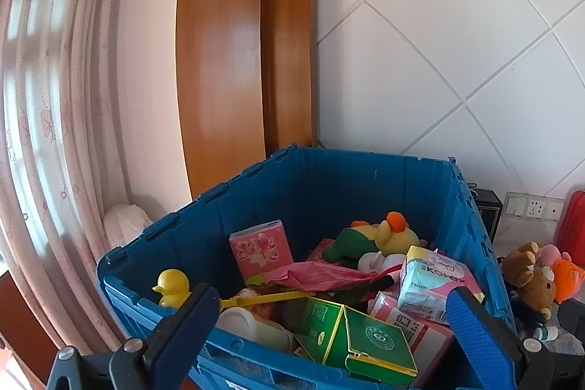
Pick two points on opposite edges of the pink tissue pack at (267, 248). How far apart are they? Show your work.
Actual span ≈ 8.6 cm
Opposite edges: (235, 260), (287, 241)
Apparent span = √((287 − 235)² + (260 − 241)²) = 55 px
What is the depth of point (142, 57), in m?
0.824
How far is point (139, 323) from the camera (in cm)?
20.6
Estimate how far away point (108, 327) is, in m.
0.863
